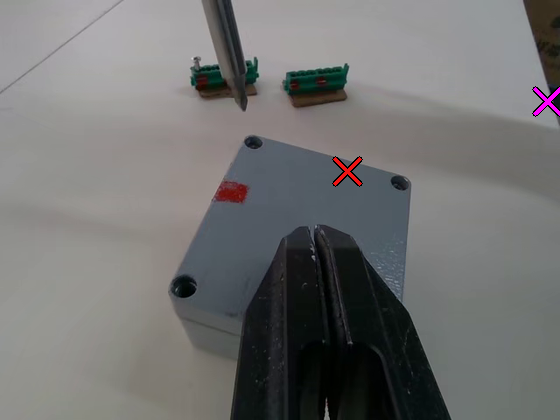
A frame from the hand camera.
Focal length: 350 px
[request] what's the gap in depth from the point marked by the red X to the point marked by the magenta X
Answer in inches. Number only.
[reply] 5.5
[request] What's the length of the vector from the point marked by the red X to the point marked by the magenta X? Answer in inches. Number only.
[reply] 9.8
